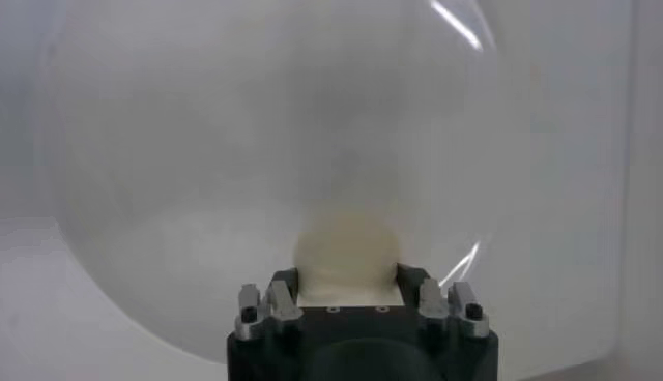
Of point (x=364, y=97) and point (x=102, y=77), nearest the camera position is point (x=102, y=77).
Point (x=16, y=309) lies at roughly 0.226 meters from the camera.
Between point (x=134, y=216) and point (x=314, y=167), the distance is 0.131 meters.
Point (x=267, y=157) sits 0.253 meters from the camera.
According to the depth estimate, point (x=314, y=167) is 0.265 meters from the camera.
